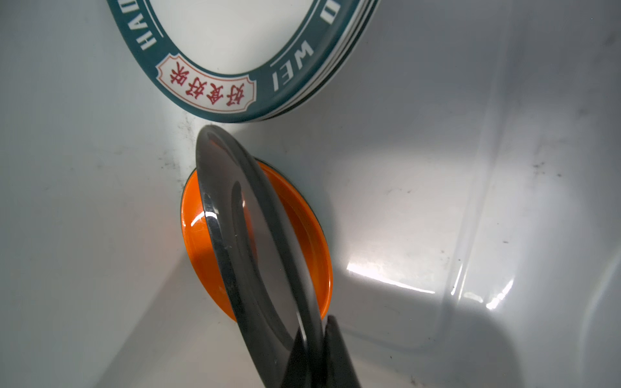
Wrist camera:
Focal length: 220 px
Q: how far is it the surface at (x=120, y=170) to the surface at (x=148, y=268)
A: About 8.0cm.
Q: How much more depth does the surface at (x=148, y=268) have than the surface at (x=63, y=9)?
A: About 6.1cm.
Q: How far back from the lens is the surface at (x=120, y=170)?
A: About 16.4cm.
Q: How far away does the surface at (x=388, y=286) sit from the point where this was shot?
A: About 16.1cm.
